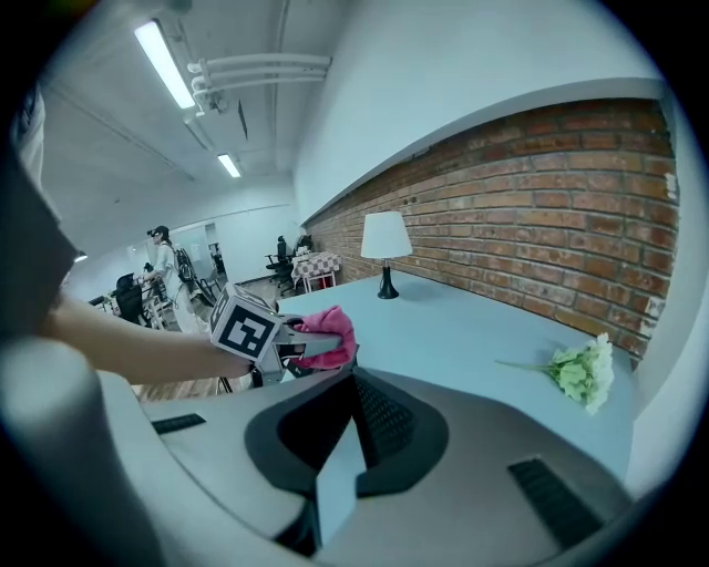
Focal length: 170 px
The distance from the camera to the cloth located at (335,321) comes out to 10.8 inches.
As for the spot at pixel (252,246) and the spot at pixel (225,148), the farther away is the spot at pixel (252,246).
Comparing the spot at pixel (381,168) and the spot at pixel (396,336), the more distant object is the spot at pixel (381,168).
